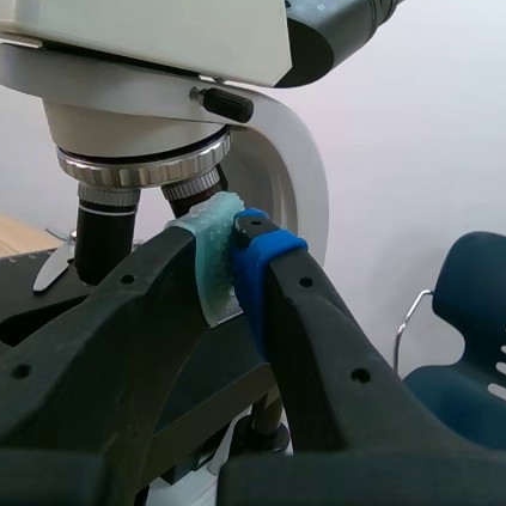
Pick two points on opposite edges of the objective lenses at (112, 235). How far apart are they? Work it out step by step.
Real span ≈ 2.1 cm
Endpoints: (77, 232), (132, 238)
Span in pixels = √((132 - 77)² + (238 - 232)²) = 55 px
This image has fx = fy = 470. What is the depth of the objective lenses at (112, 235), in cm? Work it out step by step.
Depth = focal length × real span / span in pixels = 470 × 2.1 / 55 = 17.9 cm
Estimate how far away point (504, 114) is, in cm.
102.2
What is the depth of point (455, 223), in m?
1.09
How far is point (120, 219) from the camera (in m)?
0.18
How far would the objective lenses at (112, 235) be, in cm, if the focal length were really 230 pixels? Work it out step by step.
Depth = focal length × real span / span in pixels = 230 × 2.1 / 55 = 8.8 cm
